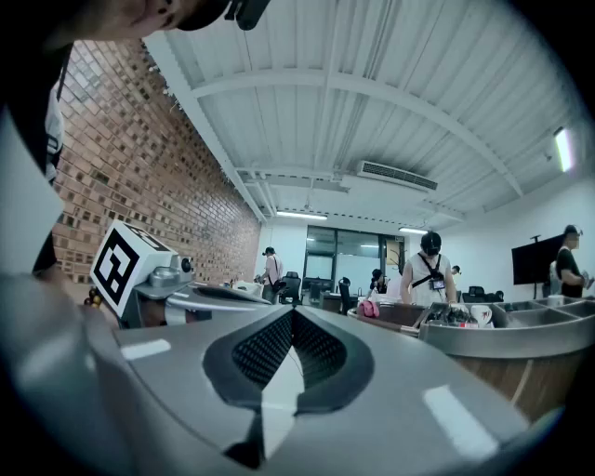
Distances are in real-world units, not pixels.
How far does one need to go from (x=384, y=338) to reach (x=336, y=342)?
0.026 meters

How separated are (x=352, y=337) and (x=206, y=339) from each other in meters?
0.076

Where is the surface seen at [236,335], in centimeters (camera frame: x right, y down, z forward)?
(-3.2, 5.6, 6.2)

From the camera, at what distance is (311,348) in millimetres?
81

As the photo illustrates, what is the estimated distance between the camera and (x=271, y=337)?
0.077 metres

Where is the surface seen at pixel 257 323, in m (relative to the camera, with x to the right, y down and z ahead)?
(-0.023, 0.057, 0.076)

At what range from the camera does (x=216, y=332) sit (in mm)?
61

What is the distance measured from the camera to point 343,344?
0.190 ft

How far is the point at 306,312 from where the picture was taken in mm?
96

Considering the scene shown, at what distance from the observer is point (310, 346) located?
8.2 centimetres

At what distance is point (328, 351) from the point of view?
67mm

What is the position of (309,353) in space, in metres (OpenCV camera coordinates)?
(0.010, 0.090, 0.083)

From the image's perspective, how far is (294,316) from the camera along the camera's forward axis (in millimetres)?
99

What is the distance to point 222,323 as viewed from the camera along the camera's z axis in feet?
0.226
